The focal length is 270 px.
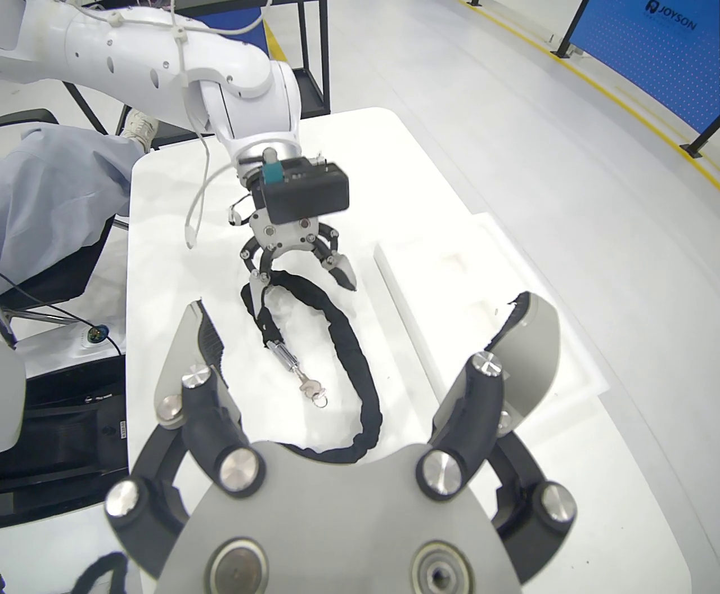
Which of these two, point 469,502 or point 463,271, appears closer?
point 469,502

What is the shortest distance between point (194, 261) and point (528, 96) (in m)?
2.552

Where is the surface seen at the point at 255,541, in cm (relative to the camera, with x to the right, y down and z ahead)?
(-1.8, 5.0, 4.9)

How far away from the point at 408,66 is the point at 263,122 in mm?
2396

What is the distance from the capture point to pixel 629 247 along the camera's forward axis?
1.243 m

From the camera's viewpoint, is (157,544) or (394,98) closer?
(157,544)

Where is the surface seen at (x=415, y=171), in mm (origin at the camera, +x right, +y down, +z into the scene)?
(133, -226, 542)

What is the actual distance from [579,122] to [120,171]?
2.602 m

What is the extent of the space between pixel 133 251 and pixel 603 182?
218.9cm

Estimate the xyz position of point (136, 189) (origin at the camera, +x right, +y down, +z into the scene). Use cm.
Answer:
(-41.4, -18.1, 50.8)

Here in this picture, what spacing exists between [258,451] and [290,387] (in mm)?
312

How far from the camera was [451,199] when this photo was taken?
507 millimetres

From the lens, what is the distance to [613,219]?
1.328 meters

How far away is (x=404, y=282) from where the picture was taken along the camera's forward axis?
15.17 inches

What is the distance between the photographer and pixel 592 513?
11.12 inches

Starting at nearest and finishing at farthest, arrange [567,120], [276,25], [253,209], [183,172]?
[253,209] < [183,172] < [567,120] < [276,25]

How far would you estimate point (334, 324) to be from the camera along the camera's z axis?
0.379 meters

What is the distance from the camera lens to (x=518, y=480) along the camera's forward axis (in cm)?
7.2

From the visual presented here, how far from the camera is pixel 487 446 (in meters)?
0.063

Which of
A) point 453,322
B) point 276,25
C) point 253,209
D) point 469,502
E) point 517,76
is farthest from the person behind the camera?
point 276,25

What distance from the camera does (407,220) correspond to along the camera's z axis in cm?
48.5

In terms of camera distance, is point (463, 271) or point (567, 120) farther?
point (567, 120)

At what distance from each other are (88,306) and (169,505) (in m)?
1.421
